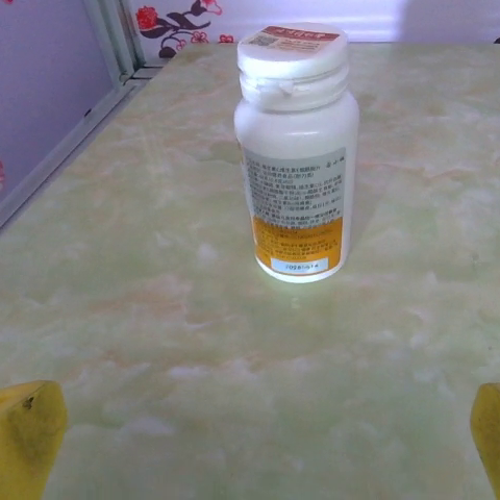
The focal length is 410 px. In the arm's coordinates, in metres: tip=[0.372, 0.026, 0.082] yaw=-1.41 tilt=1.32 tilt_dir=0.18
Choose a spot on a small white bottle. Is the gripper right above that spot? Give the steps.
Small white bottle: pixel (298, 114)
Where the gripper would land: (280, 477)
Offset right in the image: about 0.011 m
Offset up in the image: about 0.089 m
Image right, in the arm's axes = (cos(yaw), sin(yaw)) = (cos(-1.41), sin(-1.41)) = (0.160, -0.987)
Image up, in the arm's axes = (-sin(yaw), cos(yaw)) = (0.987, 0.160)
Move = offset right * image right + offset up * image up = 0.011 * (0.160, -0.987) + 0.089 * (0.987, 0.160) = (0.090, 0.003) m
Goal = tip + move = (0.372, 0.026) + (0.090, 0.003) = (0.462, 0.029) m
Distance to move = sqrt(0.090^2 + 0.003^2) = 0.090 m
Lined up (within 0.02 m)? 0.090 >= 0.02, so no
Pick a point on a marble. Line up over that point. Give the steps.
Marble: pixel (219, 380)
Where the gripper would land: (280, 477)
Offset right in the image: about -0.025 m
Offset up in the image: about 0.038 m
Image right, in the arm's axes = (cos(yaw), sin(yaw)) = (cos(-1.41), sin(-1.41)) = (0.160, -0.987)
Image up, in the arm's axes = (-sin(yaw), cos(yaw)) = (0.987, 0.160)
Move = offset right * image right + offset up * image up = -0.025 * (0.160, -0.987) + 0.038 * (0.987, 0.160) = (0.034, 0.031) m
Goal = tip + move = (0.372, 0.026) + (0.034, 0.031) = (0.406, 0.057) m
Distance to move = sqrt(0.034^2 + 0.031^2) = 0.046 m
Lined up before moving (within 0.02 m)? 0.046 >= 0.02, so no
